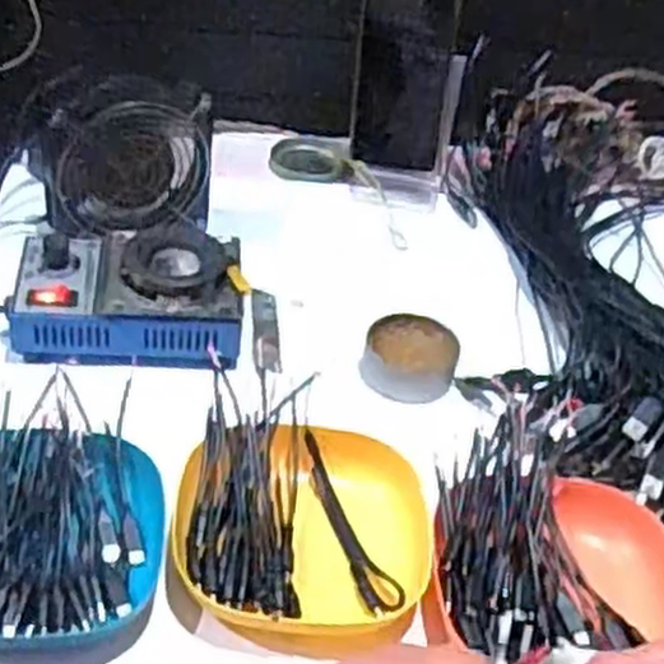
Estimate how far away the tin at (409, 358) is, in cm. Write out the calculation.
Edge pixels: (360, 358), (459, 358)
Physical size: about 6.8 cm
Size in pixels = 459 - 360 = 99 px
Focal length: about 990 px
Depth = focal length * physical size / size in pixels = 990 * 6.8 / 99 = 68.0 cm
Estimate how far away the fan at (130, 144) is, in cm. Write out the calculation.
Edge pixels: (27, 153), (210, 153)
Physical size: about 13.5 cm
Size in pixels = 210 - 27 = 183 px
Depth = focal length * physical size / size in pixels = 990 * 13.5 / 183 = 73.0 cm
